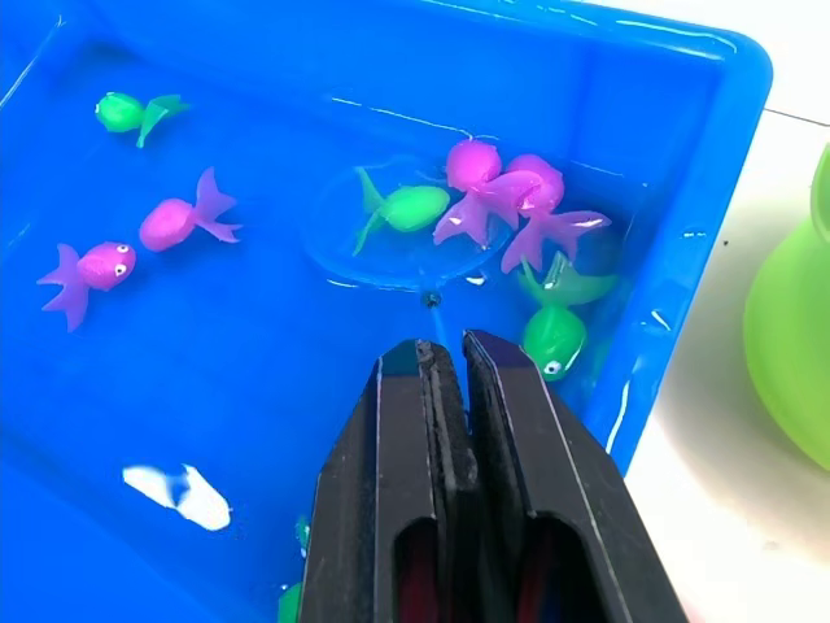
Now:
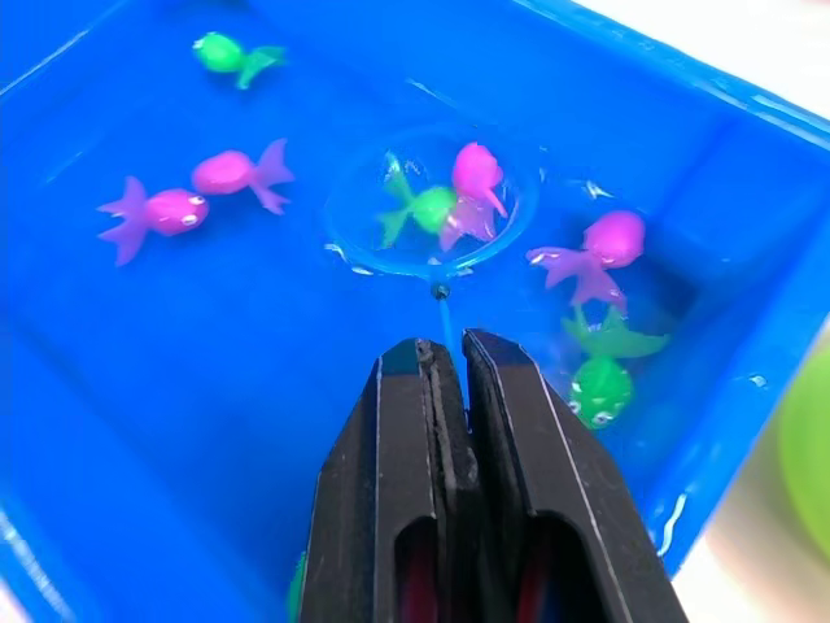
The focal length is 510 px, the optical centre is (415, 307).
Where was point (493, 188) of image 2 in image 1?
moved
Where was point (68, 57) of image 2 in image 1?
out of view
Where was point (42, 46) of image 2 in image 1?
out of view
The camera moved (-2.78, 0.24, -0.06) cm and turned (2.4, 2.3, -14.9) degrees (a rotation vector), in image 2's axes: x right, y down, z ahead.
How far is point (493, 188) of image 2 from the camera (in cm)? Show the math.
Same point in image 1: it moved, so can't triangulate
Depth ≈ 17.9 cm
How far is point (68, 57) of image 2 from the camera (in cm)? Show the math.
Same point in image 1: out of view, so can't triangulate
Depth ≈ 22.4 cm
